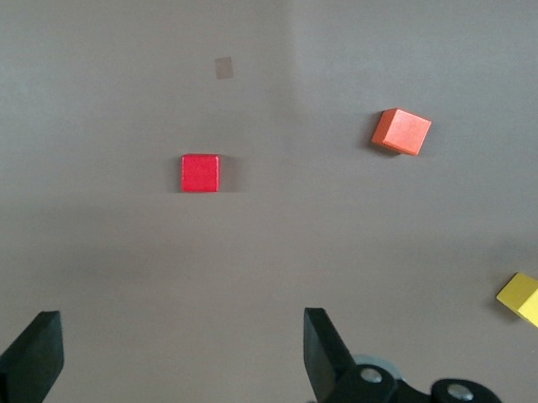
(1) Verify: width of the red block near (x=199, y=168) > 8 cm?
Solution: no
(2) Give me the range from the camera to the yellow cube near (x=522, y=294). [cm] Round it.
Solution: 55 cm
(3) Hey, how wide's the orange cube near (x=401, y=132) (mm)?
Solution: 60 mm
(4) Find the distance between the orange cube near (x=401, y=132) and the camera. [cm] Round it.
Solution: 53 cm
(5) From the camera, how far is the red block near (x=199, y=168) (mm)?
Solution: 551 mm
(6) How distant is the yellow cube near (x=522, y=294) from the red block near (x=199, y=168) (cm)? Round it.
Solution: 47 cm
